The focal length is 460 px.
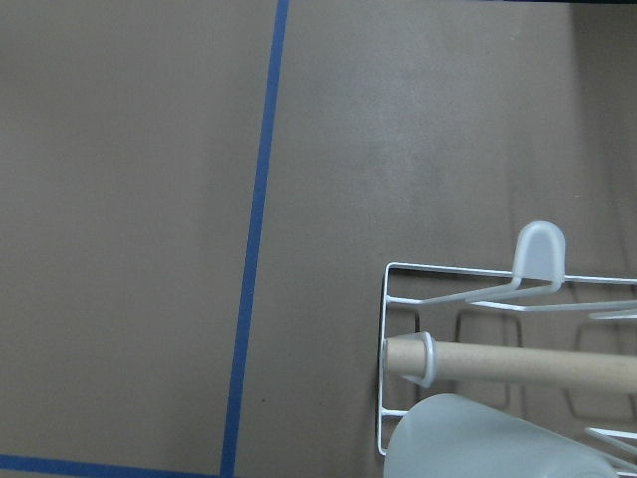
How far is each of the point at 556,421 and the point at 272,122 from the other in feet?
1.015

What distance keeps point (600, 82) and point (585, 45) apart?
0.118ft

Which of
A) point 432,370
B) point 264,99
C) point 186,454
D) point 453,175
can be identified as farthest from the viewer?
point 264,99

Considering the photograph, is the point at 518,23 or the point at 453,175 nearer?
the point at 453,175

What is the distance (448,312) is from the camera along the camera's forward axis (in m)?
0.339

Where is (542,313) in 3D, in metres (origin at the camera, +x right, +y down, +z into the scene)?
(0.163, 0.055, 0.335)

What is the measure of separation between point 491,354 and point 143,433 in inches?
10.57

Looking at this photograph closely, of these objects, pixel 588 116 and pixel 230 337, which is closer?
pixel 230 337

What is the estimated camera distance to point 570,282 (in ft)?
1.113

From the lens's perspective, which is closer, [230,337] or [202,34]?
[230,337]

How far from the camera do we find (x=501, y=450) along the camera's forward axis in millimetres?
187

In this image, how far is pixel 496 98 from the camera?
38.0cm

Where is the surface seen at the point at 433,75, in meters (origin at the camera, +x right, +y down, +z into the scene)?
(0.096, -0.137, 0.388)

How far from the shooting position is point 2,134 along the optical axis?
396mm

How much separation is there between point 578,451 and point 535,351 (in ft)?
0.161

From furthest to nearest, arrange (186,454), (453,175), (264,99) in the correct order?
(264,99) → (453,175) → (186,454)

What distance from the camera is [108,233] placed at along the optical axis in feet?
1.210

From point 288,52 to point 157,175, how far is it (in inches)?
6.07

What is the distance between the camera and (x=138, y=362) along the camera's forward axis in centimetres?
34.3

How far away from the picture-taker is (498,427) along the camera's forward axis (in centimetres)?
20.2

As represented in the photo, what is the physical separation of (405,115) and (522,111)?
0.310ft

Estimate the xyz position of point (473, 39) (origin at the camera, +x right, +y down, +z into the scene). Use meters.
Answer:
(0.132, -0.170, 0.394)

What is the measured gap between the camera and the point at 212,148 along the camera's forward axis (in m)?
0.382
